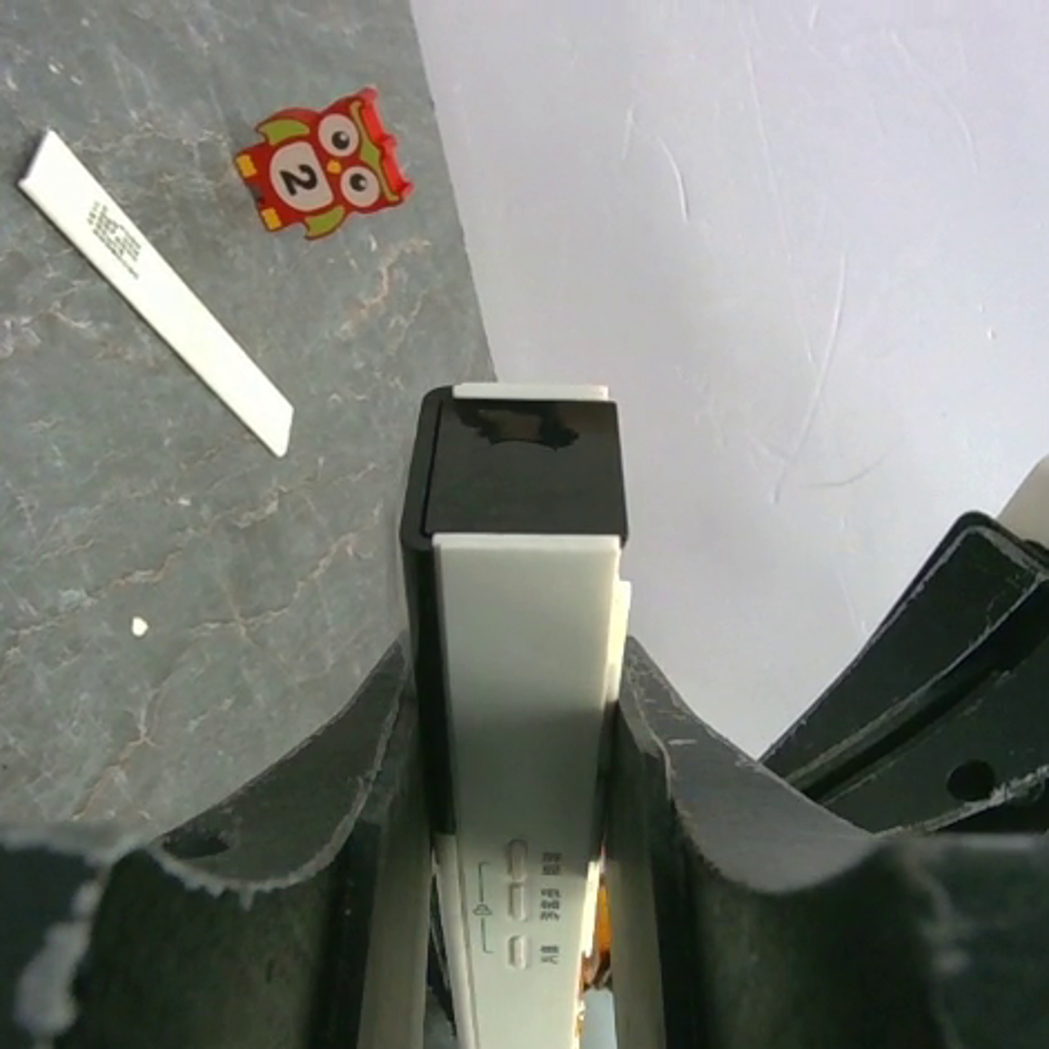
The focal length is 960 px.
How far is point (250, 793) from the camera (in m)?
0.087
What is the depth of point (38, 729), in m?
0.268
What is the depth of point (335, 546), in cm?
45.1
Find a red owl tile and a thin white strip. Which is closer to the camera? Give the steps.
Red owl tile: at (321, 172), depth ~ 42.9 cm
Thin white strip: at (59, 183), depth ~ 31.0 cm
Compare the depths: 31.0 < 42.9
Closer to the camera: thin white strip
